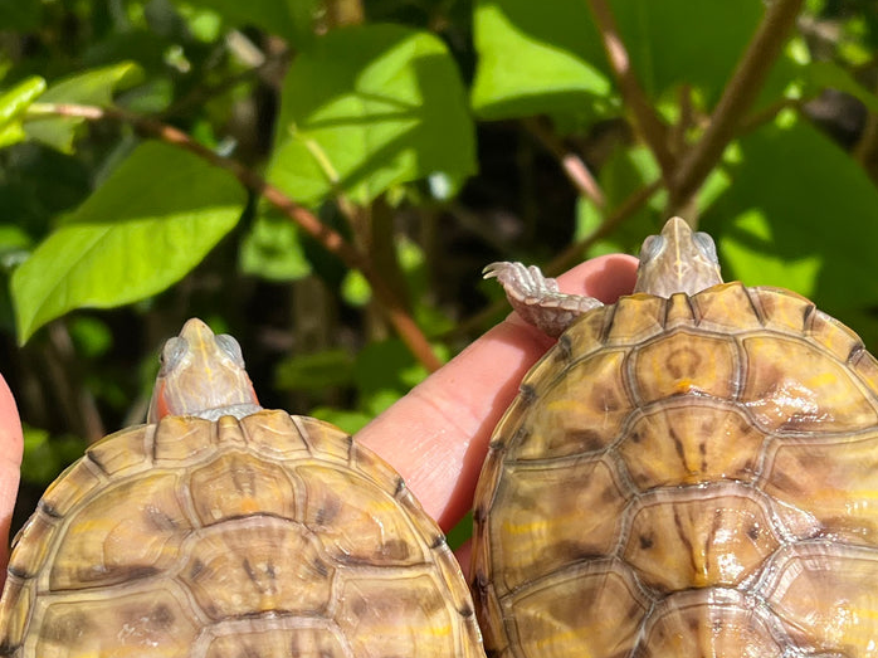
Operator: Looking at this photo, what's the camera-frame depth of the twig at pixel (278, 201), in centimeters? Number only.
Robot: 28.6
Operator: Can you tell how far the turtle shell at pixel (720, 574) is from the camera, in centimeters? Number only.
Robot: 27.5
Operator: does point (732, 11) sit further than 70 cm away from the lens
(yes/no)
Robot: no
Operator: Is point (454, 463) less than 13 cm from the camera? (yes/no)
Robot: no
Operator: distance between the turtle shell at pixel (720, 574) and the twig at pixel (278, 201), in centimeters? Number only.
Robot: 10.5
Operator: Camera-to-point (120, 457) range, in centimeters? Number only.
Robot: 28.4
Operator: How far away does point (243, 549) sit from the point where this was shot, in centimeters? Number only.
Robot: 26.8
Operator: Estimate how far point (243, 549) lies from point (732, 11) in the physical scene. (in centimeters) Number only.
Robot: 13.3
